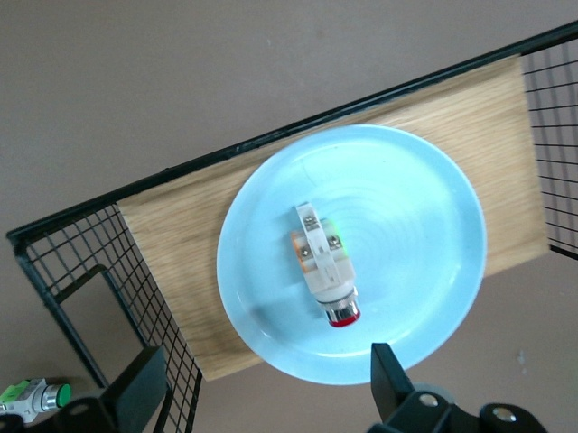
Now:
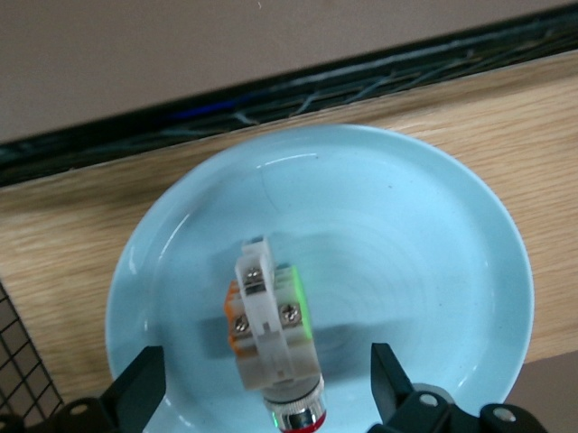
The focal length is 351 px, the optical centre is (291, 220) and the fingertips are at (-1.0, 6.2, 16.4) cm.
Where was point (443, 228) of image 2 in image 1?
[422, 185]
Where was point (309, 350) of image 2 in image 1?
[348, 263]
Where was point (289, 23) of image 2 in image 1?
[292, 52]
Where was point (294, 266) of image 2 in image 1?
[329, 219]
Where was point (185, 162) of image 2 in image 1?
[253, 160]
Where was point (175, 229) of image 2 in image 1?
[252, 203]
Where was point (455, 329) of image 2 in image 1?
[438, 253]
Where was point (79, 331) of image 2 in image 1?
[190, 281]
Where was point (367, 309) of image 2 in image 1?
[378, 244]
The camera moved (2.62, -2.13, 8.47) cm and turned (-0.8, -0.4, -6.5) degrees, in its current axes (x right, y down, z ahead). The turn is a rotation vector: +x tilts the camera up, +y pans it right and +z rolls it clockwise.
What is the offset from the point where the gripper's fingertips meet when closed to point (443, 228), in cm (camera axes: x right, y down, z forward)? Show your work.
In image 1: (422, 185)
Lens distortion: small
Without the rotation = (422, 185) rotated by (0.8, 0.4, 6.5) degrees = (428, 195)
Disparity in y = 195 - 228 = -33 px
Pixels from centre = 195 - 220 = -25 px
Depth = (focal length × move down - pixels from centre × move ahead) / disparity = (351 × (-2.13) - (-25) × 8.47) / (-33) = (-747.63 - (-211.75)) / (-33) = -535.88 / (-33) = 16.2 cm
Right of the camera = (x - centre x) × depth / focal length = (443 - 291) × 16.2 / 351 = 7.0 cm
Down from the camera = (y - centre y) × depth / focal length = (228 - 220) × 16.2 / 351 = 0.4 cm
Offset = (right, down, depth) - fingertips = (7.0, 0.4, 16.2) - (-1.0, 6.2, 16.4) = (8.0, -5.8, -0.2) cm
Would closing now pinch that exact spot? no
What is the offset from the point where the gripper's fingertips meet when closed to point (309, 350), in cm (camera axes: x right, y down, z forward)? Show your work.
In image 1: (348, 263)
Lens distortion: small
Without the rotation = (348, 263) rotated by (0.8, 0.4, 6.5) degrees = (345, 264)
Disparity in y = 264 - 350 = -86 px
Pixels from centre = 264 - 220 = 44 px
Depth = (focal length × move down - pixels from centre × move ahead) / disparity = (351 × (-2.13) - 44 × 8.47) / (-86) = (-747.63 - 372.68) / (-86) = -1120.31 / (-86) = 13.0 cm
Right of the camera = (x - centre x) × depth / focal length = (309 - 291) × 13.0 / 351 = 0.7 cm
Down from the camera = (y - centre y) × depth / focal length = (350 - 220) × 13.0 / 351 = 4.8 cm
Offset = (right, down, depth) - fingertips = (0.7, 4.8, 13.0) - (-1.0, 6.2, 16.4) = (1.7, -1.4, -3.4) cm
Would closing now pinch that exact spot? maybe
